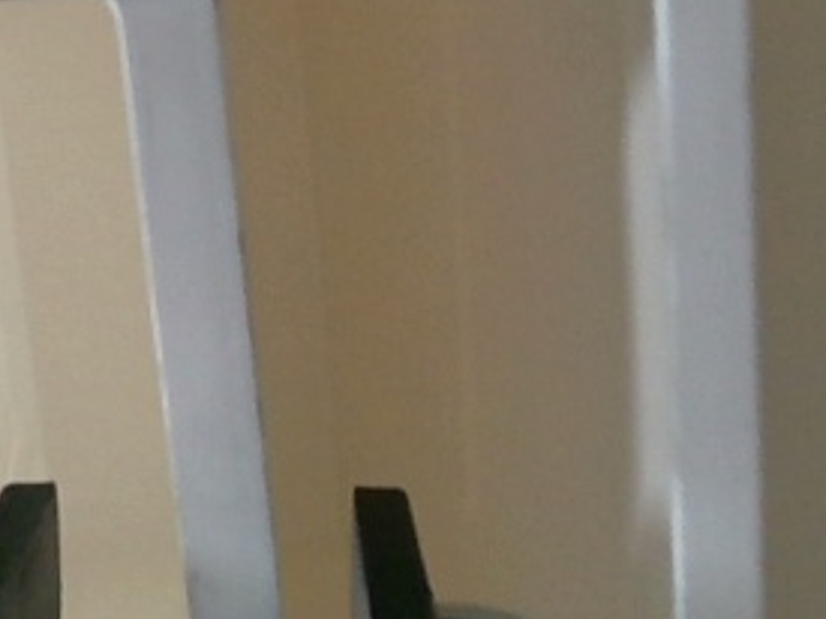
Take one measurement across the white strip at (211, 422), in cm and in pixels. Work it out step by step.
Physical span: about 1.1 cm
Edge pixels: (166, 428), (259, 417)
Span in the image = sqrt((259 - 166)^2 + (428 - 417)^2) = 94 px
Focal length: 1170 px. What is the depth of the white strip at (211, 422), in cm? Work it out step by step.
Depth = focal length * physical span / span in the image = 1170 * 1.1 / 94 = 13.7 cm
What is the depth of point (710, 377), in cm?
15.6
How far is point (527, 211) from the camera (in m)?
0.202
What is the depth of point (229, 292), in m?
0.139
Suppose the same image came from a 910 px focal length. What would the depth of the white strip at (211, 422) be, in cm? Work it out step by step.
Depth = focal length * physical span / span in the image = 910 * 1.1 / 94 = 10.6 cm
